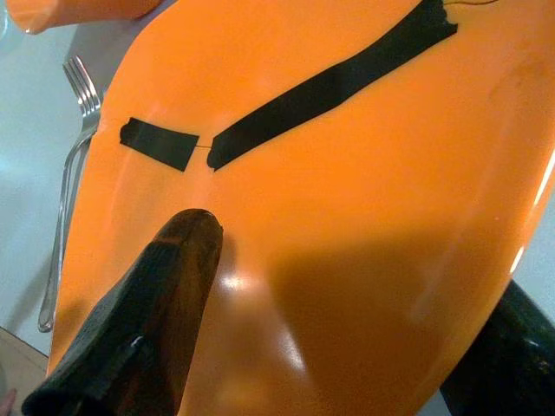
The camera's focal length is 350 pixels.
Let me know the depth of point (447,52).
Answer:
around 7.9 cm
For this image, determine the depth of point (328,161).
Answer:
around 9.8 cm
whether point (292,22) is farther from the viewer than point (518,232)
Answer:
yes
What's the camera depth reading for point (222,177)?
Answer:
around 12.6 cm
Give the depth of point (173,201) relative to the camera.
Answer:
around 13.9 cm
